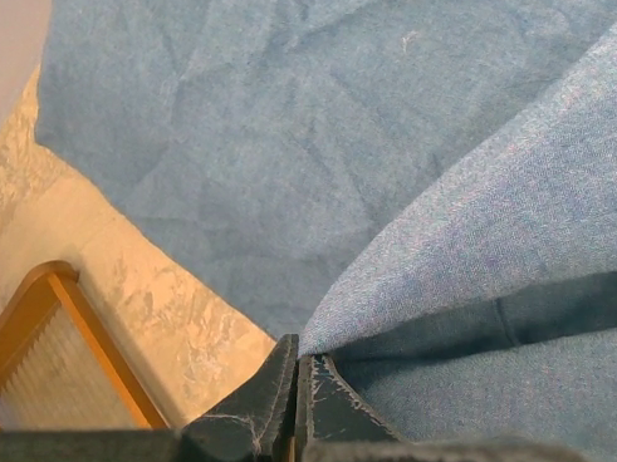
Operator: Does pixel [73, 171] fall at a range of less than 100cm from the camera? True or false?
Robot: true
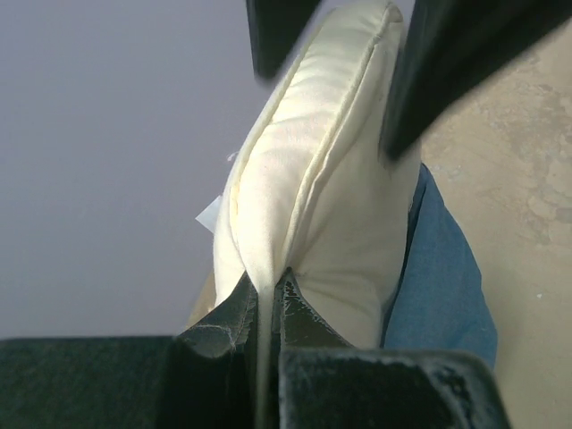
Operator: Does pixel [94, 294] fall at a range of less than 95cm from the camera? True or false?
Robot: true
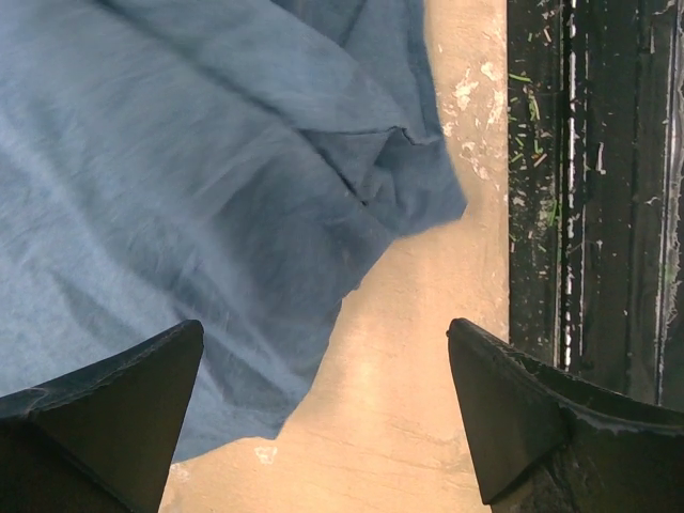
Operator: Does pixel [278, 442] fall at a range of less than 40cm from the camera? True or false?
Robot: true
